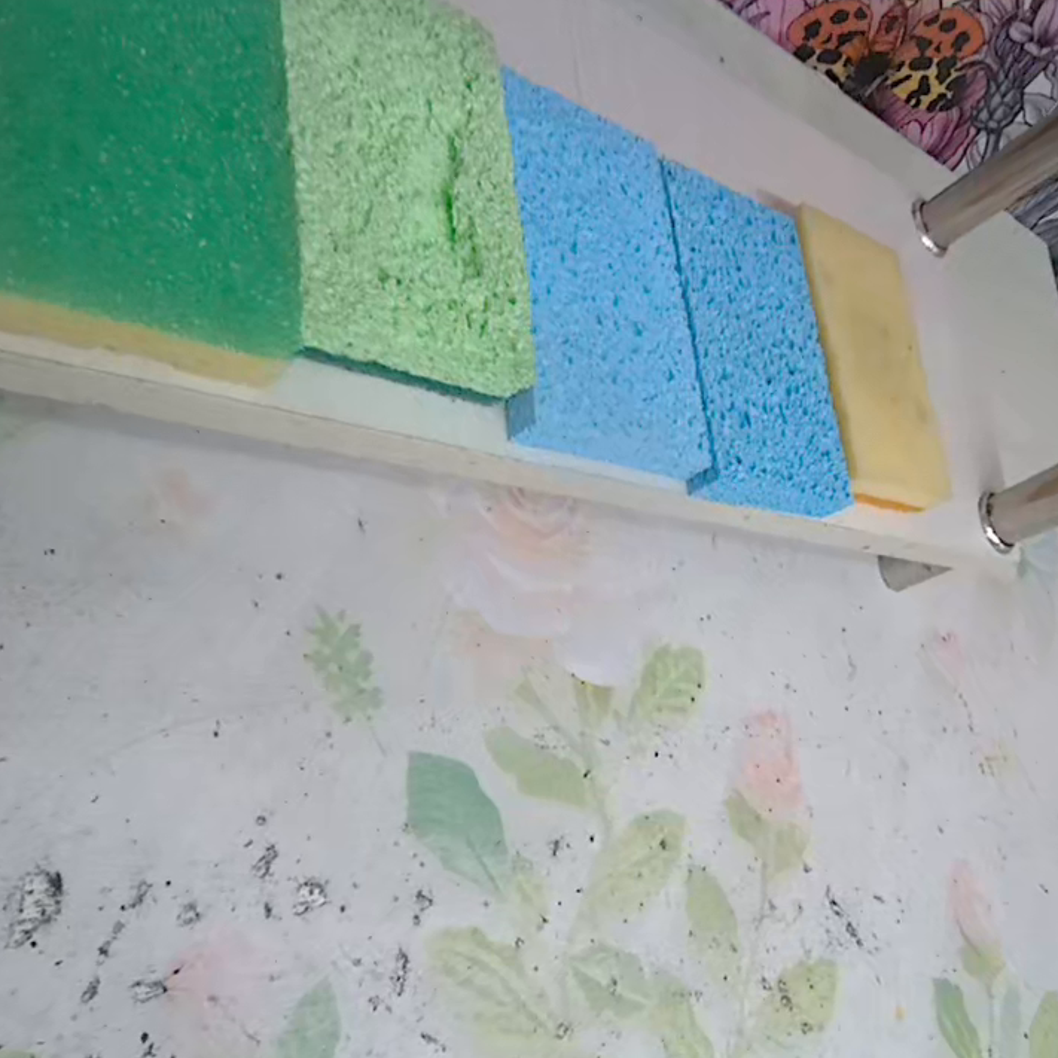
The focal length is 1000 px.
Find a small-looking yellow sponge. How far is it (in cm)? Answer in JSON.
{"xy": [857, 267], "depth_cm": 43.1}
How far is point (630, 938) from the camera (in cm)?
37.0
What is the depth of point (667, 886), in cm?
38.8
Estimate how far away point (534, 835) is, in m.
0.354
